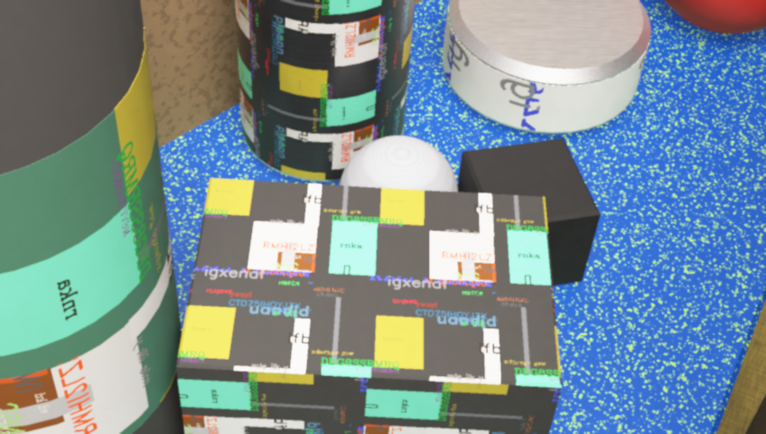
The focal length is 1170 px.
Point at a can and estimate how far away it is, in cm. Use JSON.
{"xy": [546, 60], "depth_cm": 46.4}
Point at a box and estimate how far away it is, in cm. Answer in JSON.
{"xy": [368, 313], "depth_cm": 34.1}
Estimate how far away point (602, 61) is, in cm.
46.6
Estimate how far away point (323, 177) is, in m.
0.454
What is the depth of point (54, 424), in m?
0.309
